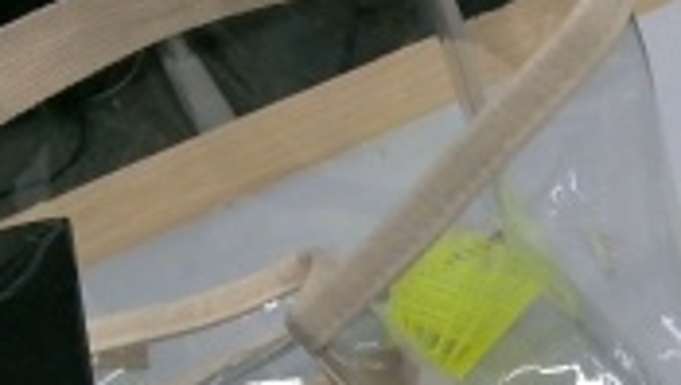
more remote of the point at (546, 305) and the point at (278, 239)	The point at (278, 239).
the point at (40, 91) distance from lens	11.2 in.
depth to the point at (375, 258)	6.6 in.
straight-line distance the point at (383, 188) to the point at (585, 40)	10.9 in.
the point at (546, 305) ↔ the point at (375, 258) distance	7.6 in.
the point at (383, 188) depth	16.6 in.
